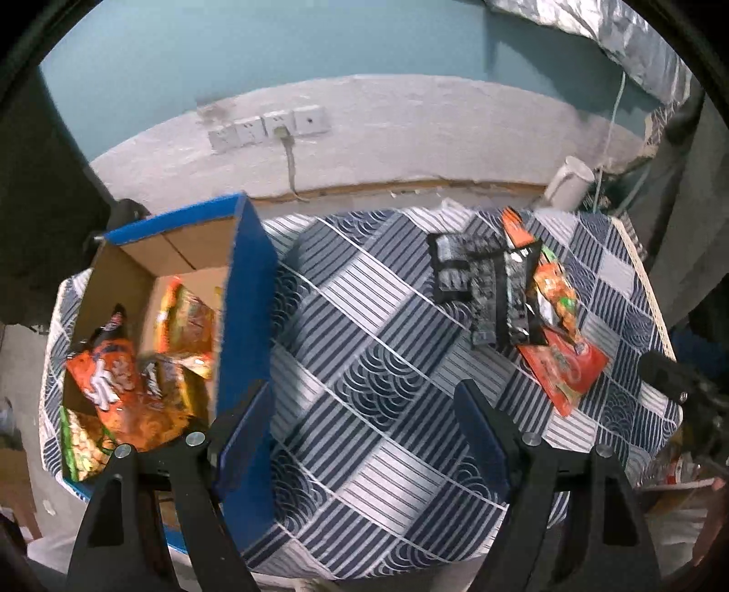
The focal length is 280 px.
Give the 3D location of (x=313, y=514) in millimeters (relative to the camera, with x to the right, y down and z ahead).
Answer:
(-45, 190, 202)

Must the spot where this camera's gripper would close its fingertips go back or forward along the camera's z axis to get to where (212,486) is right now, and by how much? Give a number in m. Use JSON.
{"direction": "back", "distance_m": 0.074}

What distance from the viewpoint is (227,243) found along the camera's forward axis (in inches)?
11.43

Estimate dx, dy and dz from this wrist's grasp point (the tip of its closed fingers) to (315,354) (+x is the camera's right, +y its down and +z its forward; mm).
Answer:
(-45, 11, 137)

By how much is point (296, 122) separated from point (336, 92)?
0.471 feet

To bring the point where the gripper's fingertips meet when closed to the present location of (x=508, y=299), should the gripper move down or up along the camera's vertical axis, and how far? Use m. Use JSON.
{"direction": "up", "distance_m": 0.042}

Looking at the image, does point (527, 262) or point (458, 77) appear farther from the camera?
point (458, 77)

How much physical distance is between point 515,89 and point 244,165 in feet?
2.786

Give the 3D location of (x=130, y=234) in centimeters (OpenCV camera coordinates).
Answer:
(-28.3, -8.9, 24.6)

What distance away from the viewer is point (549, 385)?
0.254m

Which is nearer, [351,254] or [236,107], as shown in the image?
[351,254]

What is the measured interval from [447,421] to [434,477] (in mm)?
59

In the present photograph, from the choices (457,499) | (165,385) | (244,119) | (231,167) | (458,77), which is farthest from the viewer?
(231,167)

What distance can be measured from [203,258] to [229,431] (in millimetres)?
304

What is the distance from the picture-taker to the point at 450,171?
2.731ft

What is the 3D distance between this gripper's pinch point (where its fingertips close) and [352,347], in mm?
148

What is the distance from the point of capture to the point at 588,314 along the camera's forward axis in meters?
0.302

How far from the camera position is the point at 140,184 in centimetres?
67.4

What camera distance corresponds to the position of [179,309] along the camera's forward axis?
21.8 cm

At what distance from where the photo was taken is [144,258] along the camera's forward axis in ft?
0.958

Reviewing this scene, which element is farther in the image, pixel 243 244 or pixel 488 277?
pixel 488 277

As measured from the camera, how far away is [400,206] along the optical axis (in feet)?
2.843

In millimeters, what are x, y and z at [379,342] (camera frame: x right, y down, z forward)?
(17, 36, 285)

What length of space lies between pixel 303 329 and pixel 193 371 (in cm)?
12.9

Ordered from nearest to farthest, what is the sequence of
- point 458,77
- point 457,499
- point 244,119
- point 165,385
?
point 457,499 < point 165,385 < point 458,77 < point 244,119

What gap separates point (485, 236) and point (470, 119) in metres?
0.571

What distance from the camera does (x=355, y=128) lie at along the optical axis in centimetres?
67.3
